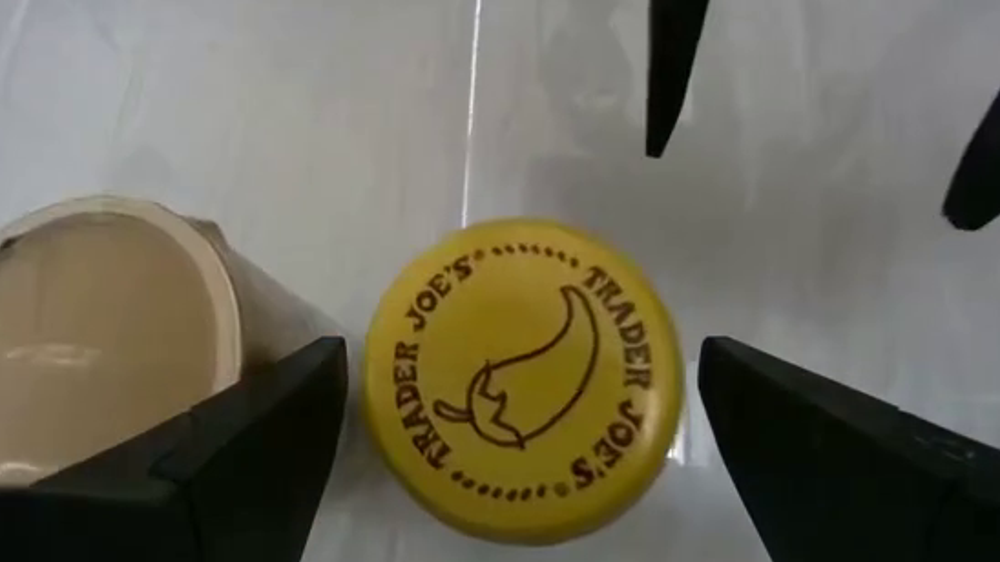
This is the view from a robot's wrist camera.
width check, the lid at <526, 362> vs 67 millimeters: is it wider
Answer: no
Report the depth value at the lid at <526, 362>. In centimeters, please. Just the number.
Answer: 8.2
